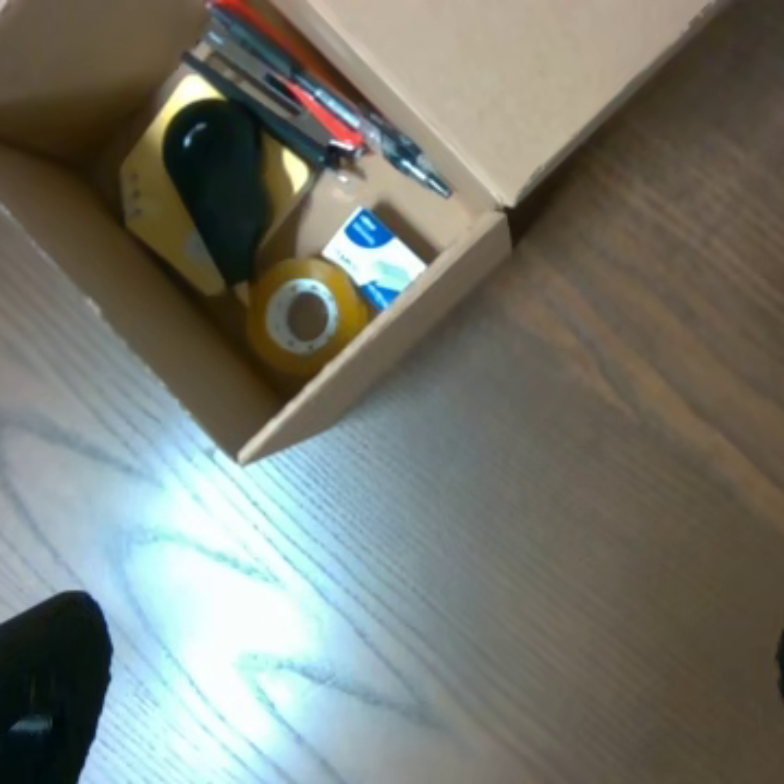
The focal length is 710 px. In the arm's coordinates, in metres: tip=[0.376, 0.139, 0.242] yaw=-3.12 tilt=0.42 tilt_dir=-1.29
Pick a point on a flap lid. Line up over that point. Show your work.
Flap lid: pixel (510, 72)
Where the gripper would land: (496, 449)
Gap right in the picture ~ 0.008 m
Gap up in the picture ~ 0.137 m
Picture right, in the arm's axes = (cos(yaw), sin(yaw)) = (cos(-3.12), sin(-3.12)) = (-1.000, -0.022)
Picture up, in the arm's axes = (-sin(yaw), cos(yaw)) = (0.022, -1.000)
Move = gap right * picture right + gap up * picture up = 0.008 * (-1.000, -0.022) + 0.137 * (0.022, -1.000) = (-0.005, -0.137) m
Goal = tip + move = (0.376, 0.139) + (-0.005, -0.137) = (0.371, 0.002) m
Length of the move = sqrt((-0.005)**2 + (-0.137)**2) = 0.137 m
Lined up already (within 0.02 m)? 0.137 >= 0.02, so no
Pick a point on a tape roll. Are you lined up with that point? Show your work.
Tape roll: pixel (305, 319)
Where the gripper would land: (496, 449)
Gap right in the picture ~ -0.091 m
Gap up in the picture ~ 0.063 m
Picture right, in the arm's axes = (cos(yaw), sin(yaw)) = (cos(-3.12), sin(-3.12)) = (-1.000, -0.022)
Picture up, in the arm's axes = (-sin(yaw), cos(yaw)) = (0.022, -1.000)
Move = gap right * picture right + gap up * picture up = -0.091 * (-1.000, -0.022) + 0.063 * (0.022, -1.000) = (0.092, -0.061) m
Goal = tip + move = (0.376, 0.139) + (0.092, -0.061) = (0.468, 0.078) m
Length of the move = sqrt(0.092**2 + (-0.061)**2) = 0.110 m
Lined up (within 0.02 m)? 0.110 >= 0.02, so no
